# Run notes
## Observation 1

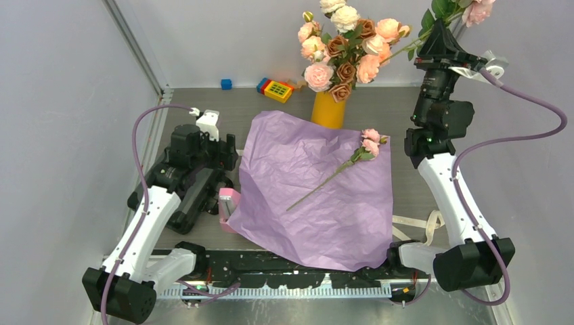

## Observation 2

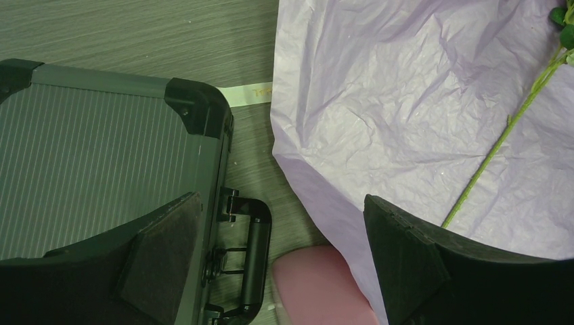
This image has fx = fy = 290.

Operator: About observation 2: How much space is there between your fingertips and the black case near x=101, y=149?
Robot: around 17.8 centimetres
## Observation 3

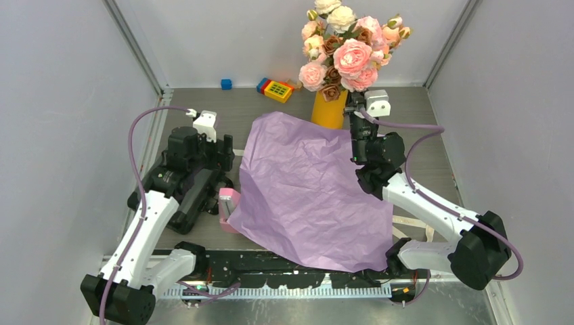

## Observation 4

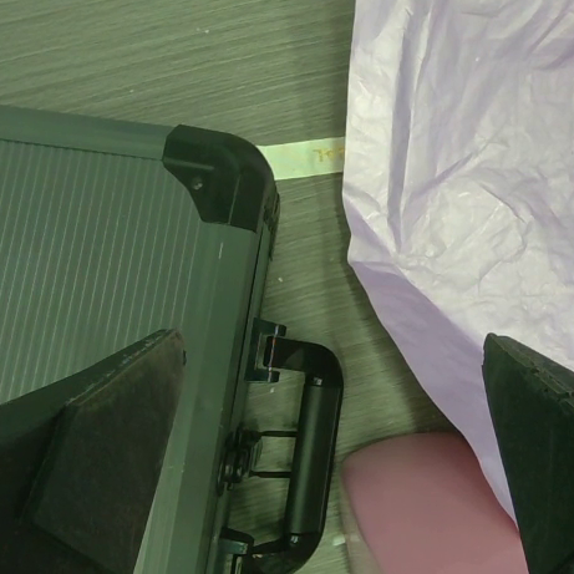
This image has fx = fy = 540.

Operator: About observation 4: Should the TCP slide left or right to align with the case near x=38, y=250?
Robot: left
